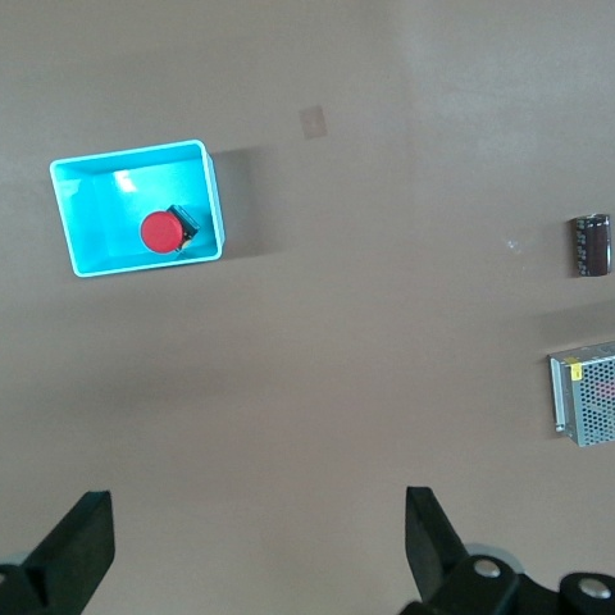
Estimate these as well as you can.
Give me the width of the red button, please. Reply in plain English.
Maybe 0.037 m.

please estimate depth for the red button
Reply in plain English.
It's 0.452 m away.

